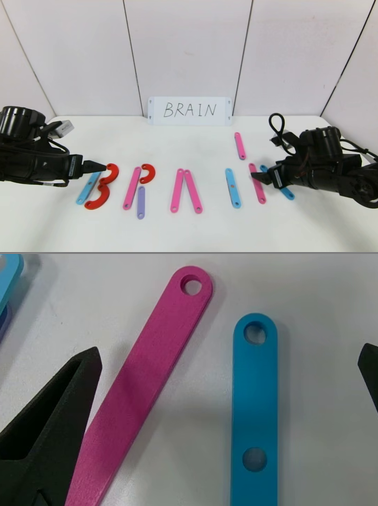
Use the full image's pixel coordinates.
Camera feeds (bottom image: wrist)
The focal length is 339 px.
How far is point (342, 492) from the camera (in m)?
0.14
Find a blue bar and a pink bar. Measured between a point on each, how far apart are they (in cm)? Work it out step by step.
Blue bar: at (255, 430), depth: about 13.4 cm
Pink bar: at (144, 388), depth: about 13.9 cm
Offset in the image plane: about 4.8 cm
Depth offset = 13.9 - 13.4 = 0.5 cm
Total distance = sqrt(offset in the image plane^2 + depth offset^2) = sqrt(4.8^2 + 0.5^2) = 4.8 cm
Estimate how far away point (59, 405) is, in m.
0.09
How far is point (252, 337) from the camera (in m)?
0.14
